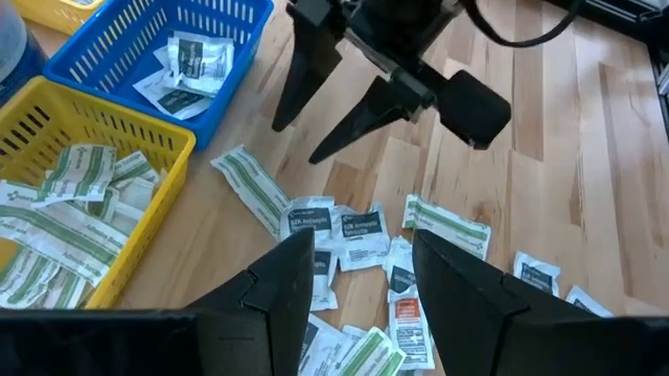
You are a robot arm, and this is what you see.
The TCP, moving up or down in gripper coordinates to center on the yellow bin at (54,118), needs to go 0.022 m up.
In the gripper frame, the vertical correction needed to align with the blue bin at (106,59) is 0.063 m up.
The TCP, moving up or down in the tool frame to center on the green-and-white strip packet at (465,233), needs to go 0.088 m down.
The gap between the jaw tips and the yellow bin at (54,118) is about 0.259 m.
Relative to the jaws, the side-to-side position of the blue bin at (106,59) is 0.195 m left.
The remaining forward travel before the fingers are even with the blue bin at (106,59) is 0.189 m.
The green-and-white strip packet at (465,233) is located 0.231 m from the end effector's fingertips.
